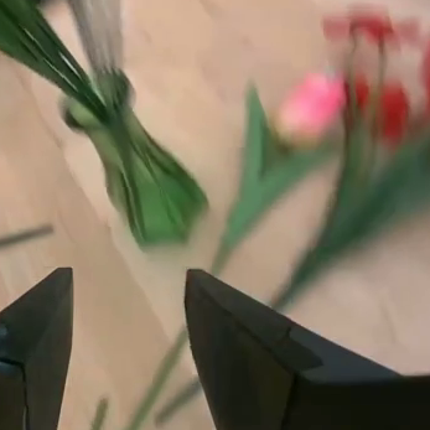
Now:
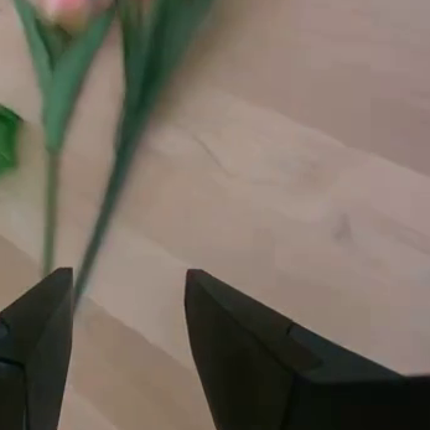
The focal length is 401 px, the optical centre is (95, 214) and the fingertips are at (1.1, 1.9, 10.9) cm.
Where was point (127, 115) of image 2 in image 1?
[315, 247]
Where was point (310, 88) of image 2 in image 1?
out of view
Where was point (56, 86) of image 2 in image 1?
[256, 190]
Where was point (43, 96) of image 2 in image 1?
[238, 192]
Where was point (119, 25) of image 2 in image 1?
[340, 160]
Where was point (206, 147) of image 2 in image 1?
[386, 315]
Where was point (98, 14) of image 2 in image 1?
[325, 142]
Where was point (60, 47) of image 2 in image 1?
[274, 158]
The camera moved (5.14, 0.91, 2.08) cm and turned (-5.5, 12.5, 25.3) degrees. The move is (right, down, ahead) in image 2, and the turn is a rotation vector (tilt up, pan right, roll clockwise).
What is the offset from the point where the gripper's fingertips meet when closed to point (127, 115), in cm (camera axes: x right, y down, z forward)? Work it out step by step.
Same point in image 1: (315, 247)
Lens distortion: small
Without the rotation = (315, 247) rotated by (5.5, -12.5, -25.3) degrees = (201, 137)
Parallax in x = 201 - 127 = 74 px
Pixels from centre = 201 - 95 = 106 px
Depth = (focal length * move right - pixels from centre * move ahead) / parallax = (401 * 5.14 - 106 * 2.08) / 74 = (2061.14 - 220.48) / 74 = 1840.66 / 74 = 24.9 cm
Right of the camera = (x - centre x) * depth / focal length = (127 - 95) * 24.9 / 401 = 2.0 cm
Down from the camera = (y - centre y) * depth / focal length = (115 - 214) * 24.9 / 401 = -6.1 cm
Offset = (right, down, depth) - fingertips = (2.0, -6.1, 24.9) - (1.1, 1.9, 10.9) = (0.9, -8.0, 14.0) cm
Would the fingertips close on that exact spot? no
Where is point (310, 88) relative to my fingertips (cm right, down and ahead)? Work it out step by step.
Same point in image 1: out of view, so can't triangulate
Depth by eye ≈ 22.1 cm
Right of the camera ≈ 12.0 cm
Down from the camera ≈ -7.0 cm
Offset = (right, down, depth) - fingertips = (12.0, -7.0, 22.1) - (1.1, 1.9, 10.9) = (10.9, -8.9, 11.2) cm
Would the fingertips close on that exact spot? no
